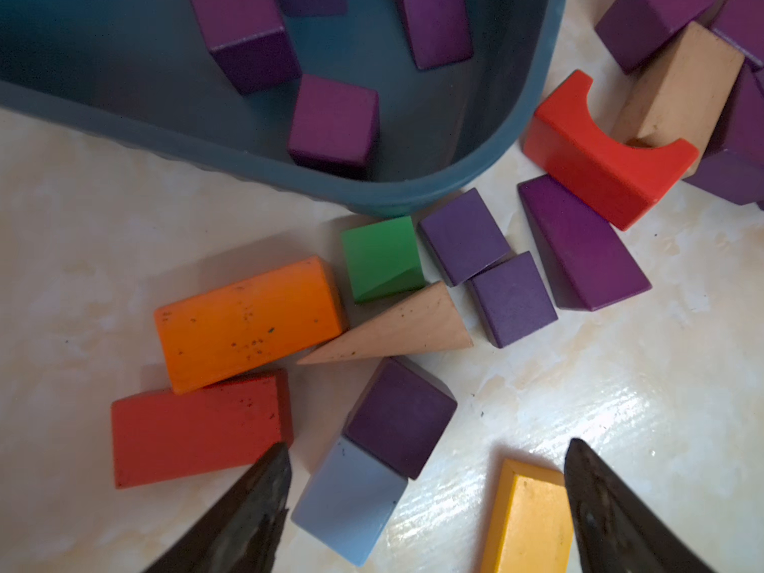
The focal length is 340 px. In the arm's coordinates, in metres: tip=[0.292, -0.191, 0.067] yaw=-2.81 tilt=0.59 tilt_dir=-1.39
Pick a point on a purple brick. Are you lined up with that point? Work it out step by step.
Purple brick: pixel (399, 417)
Where the gripper would land: (417, 424)
Gap right in the image ≈ -0.007 m
Gap up in the image ≈ 0.002 m
Image right, in the arm's axes = (cos(yaw), sin(yaw)) = (cos(-2.81), sin(-2.81)) = (-0.946, -0.326)
Image up, in the arm's axes = (-sin(yaw), cos(yaw)) = (0.326, -0.946)
Move = gap right × image right + gap up × image up = -0.007 × (-0.946, -0.326) + 0.002 × (0.326, -0.946) = (0.007, 0.000) m
Target = tip + move = (0.292, -0.191) + (0.007, 0.000) = (0.299, -0.191) m
Length of the move = √(0.007² + 0.000²) = 0.007 m
Lined up (within 0.02 m)? 0.007 < 0.02, so yes
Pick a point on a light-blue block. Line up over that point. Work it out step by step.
Light-blue block: pixel (347, 497)
Where the gripper would land: (417, 424)
Gap right in the image ≈ -0.025 m
Gap up in the image ≈ -0.022 m
Image right, in the arm's axes = (cos(yaw), sin(yaw)) = (cos(-2.81), sin(-2.81)) = (-0.946, -0.326)
Image up, in the arm's axes = (-sin(yaw), cos(yaw)) = (0.326, -0.946)
Move = gap right × image right + gap up × image up = -0.025 × (-0.946, -0.326) + (-0.022) × (0.326, -0.946) = (0.016, 0.029) m
Target = tip + move = (0.292, -0.191) + (0.016, 0.029) = (0.308, -0.162) m
Length of the move = √(0.016² + 0.029²) = 0.033 m
Lined up to begin with (within 0.02 m)? 0.033 ≥ 0.02, so no
